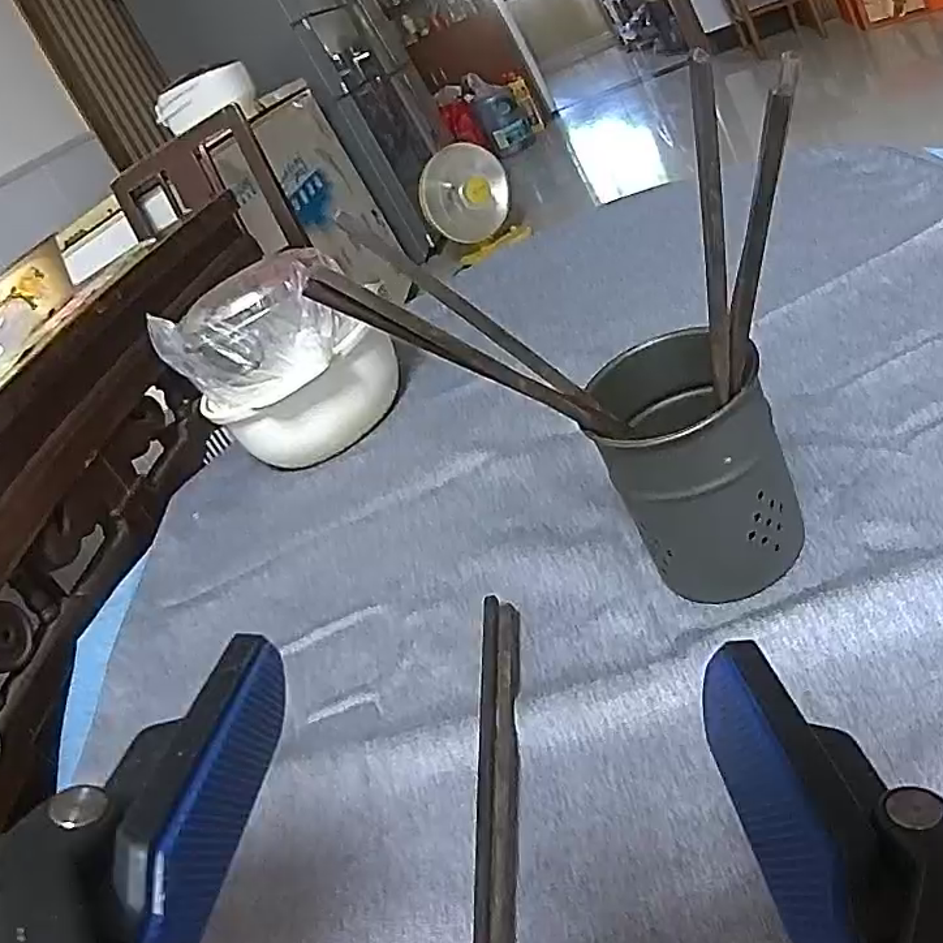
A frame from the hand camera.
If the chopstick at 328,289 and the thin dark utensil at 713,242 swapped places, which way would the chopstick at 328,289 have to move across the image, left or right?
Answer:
right
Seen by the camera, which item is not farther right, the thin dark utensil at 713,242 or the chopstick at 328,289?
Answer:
the chopstick
